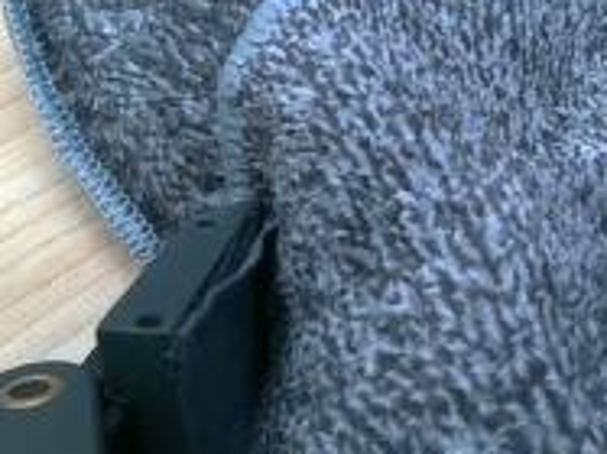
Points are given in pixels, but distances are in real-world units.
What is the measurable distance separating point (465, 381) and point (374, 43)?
45mm

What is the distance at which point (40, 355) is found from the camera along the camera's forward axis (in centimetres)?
11.7

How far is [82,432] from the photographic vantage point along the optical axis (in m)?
0.067

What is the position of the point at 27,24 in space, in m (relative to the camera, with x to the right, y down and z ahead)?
(-0.044, -0.033, 0.122)

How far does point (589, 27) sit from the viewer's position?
105 mm

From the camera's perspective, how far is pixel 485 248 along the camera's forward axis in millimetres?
81

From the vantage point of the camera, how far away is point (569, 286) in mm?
81

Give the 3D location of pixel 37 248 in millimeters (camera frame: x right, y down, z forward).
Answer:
(-45, 4, 128)

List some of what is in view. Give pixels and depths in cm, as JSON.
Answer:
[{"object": "cloth", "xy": [478, 147], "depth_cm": 8.9}]

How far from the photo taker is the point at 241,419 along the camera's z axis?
8.6cm

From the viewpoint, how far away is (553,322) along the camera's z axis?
0.254 feet

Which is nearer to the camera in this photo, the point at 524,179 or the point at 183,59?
the point at 524,179

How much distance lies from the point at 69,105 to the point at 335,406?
65 millimetres

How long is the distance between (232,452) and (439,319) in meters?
0.029

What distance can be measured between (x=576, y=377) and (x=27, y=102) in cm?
11.7

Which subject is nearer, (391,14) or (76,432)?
(76,432)

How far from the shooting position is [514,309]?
0.078m

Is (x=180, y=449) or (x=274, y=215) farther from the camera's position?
(x=274, y=215)
